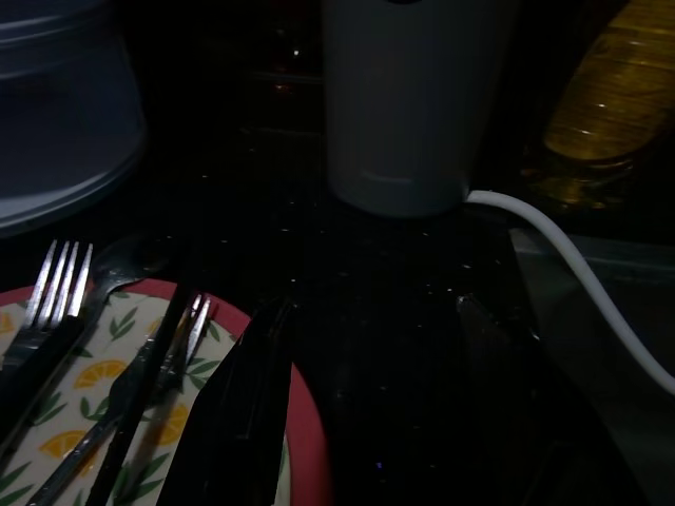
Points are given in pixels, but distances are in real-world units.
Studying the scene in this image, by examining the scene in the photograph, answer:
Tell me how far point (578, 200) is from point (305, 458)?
0.287 metres

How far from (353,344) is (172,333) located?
8.6cm

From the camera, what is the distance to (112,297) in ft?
0.685

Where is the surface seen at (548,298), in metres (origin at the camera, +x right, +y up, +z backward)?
(0.145, -0.034, -0.295)

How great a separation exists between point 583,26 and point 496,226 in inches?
5.51

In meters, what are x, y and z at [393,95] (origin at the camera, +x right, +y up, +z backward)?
(0.029, 0.086, -0.237)

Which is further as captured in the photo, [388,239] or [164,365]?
[388,239]

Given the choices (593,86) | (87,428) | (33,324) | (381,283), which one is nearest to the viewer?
(87,428)

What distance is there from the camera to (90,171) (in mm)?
276

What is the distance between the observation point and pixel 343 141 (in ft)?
0.918

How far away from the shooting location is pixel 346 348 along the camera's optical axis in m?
0.213

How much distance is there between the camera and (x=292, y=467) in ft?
0.496

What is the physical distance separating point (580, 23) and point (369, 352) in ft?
0.833

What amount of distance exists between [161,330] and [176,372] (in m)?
0.019

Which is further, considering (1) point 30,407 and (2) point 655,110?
(2) point 655,110

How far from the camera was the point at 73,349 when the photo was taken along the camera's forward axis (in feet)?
0.619

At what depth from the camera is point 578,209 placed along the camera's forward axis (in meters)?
0.328

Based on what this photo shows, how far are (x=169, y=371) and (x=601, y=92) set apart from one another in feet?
1.048

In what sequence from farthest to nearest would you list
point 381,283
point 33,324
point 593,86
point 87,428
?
point 593,86 → point 381,283 → point 33,324 → point 87,428

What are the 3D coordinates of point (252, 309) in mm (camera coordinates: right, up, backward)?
(-47, -32, -226)

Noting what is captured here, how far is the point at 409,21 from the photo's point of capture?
8.33 inches

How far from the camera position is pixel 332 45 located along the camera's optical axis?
24.9 cm

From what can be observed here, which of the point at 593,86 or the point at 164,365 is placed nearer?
the point at 164,365
